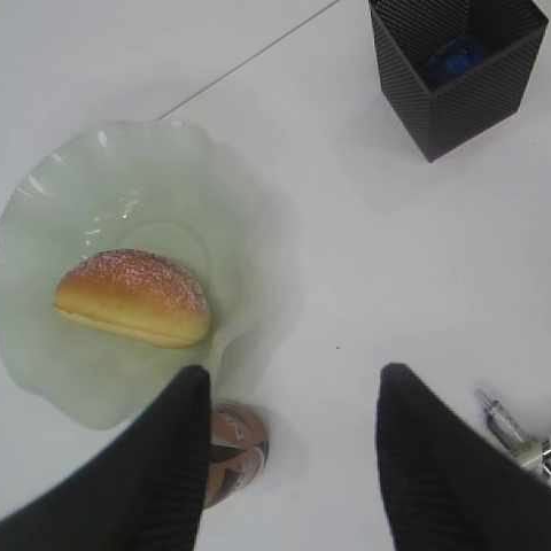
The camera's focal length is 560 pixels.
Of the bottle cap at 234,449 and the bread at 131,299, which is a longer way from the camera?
It's the bread.
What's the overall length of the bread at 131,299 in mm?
It measures roughly 105 mm.
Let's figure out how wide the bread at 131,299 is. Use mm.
It's about 59 mm across.
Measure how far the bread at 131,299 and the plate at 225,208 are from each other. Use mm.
Estimated: 97 mm.
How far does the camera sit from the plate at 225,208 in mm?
I'd say 419 mm.
